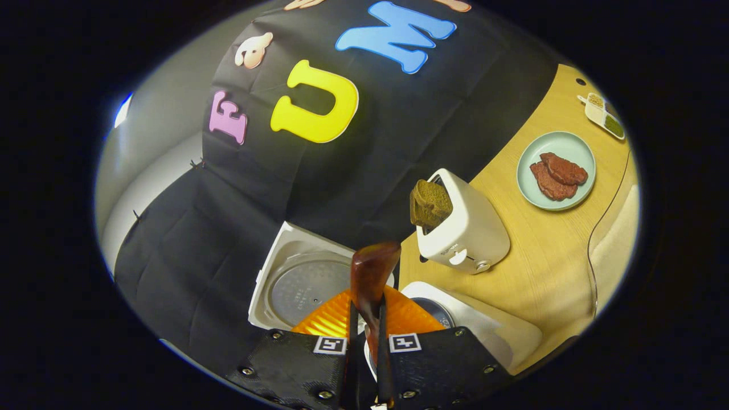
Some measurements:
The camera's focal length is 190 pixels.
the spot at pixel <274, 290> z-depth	0.23 metres
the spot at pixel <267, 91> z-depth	0.49 metres
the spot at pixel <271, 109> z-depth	0.54 metres
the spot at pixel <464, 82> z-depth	0.35 metres
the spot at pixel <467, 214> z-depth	0.26 metres
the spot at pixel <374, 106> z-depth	0.48 metres
